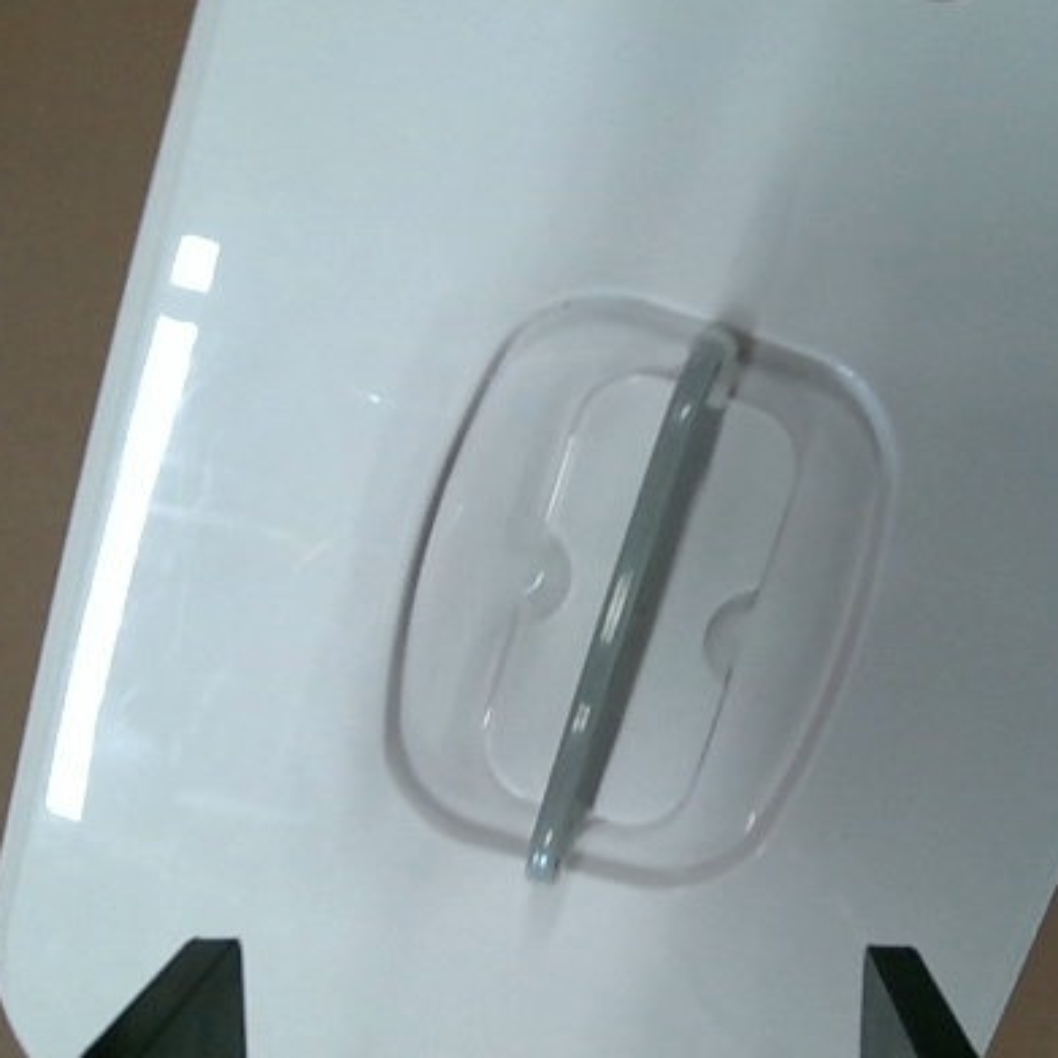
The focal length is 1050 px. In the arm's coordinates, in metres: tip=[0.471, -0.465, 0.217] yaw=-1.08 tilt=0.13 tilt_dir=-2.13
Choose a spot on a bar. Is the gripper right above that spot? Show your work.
Bar: pixel (631, 599)
Where the gripper would land: (555, 786)
Gap right in the image ≈ 0.018 m
Gap up in the image ≈ 0.042 m
Image right, in the arm's axes = (cos(yaw), sin(yaw)) = (cos(-1.08), sin(-1.08)) = (0.471, -0.882)
Image up, in the arm's axes = (-sin(yaw), cos(yaw)) = (0.882, 0.471)
Move = gap right × image right + gap up × image up = 0.018 × (0.471, -0.882) + 0.042 × (0.882, 0.471) = (0.046, 0.004) m
Goal = tip + move = (0.471, -0.465) + (0.046, 0.004) = (0.517, -0.461) m
Length of the move = √(0.046² + 0.004²) = 0.046 m
Lined up (within 0.02 m)? 0.046 ≥ 0.02, so no
